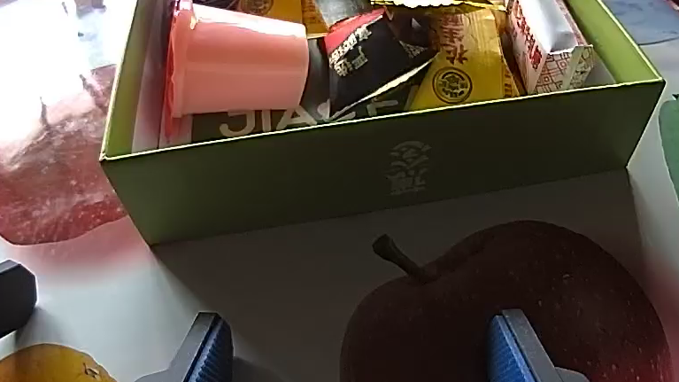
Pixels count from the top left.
[request] Measured from the camera, what are the coordinates of the pink jelly cup along x right, y up, z backward? Please use inches.
[reply] (-1.4, 1.3, -5.9)
